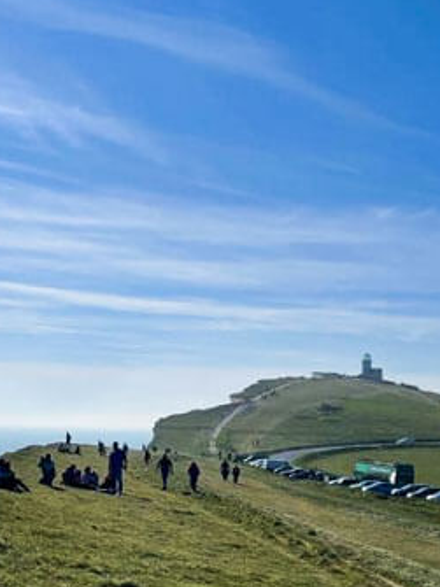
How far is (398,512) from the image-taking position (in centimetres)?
5516

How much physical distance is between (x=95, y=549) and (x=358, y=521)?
1130 inches

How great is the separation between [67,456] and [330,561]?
43998 millimetres

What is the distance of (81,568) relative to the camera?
17799 millimetres

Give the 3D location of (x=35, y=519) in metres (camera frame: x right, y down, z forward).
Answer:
(-6.98, 8.70, 24.34)

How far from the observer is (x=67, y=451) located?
6893 centimetres

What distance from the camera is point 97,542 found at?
21.8m

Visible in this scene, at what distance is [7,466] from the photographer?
106 feet

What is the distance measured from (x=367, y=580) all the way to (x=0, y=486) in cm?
1831

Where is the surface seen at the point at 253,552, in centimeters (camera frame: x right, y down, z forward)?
(132, 1011, 2519)

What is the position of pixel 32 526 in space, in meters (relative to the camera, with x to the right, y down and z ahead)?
(-6.63, 8.35, 22.63)

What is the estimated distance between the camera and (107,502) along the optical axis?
34038 millimetres

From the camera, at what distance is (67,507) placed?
29.5 m

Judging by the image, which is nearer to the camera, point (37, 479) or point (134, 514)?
point (134, 514)

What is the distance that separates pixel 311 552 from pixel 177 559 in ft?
27.1

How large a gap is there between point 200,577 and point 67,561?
3912 mm

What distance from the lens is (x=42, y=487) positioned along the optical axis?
36110 mm

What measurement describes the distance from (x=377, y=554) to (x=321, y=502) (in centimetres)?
3180

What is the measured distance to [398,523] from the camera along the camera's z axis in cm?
4643
